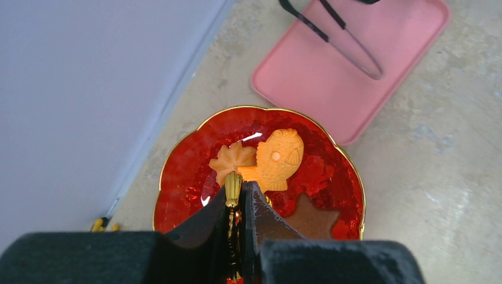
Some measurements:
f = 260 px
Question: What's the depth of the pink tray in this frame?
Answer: 460 millimetres.

